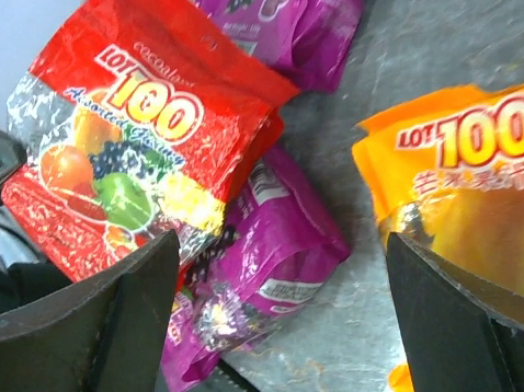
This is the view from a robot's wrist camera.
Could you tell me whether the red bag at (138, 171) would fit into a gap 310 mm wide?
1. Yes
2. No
1
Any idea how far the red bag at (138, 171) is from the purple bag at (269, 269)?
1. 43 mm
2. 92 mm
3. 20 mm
2
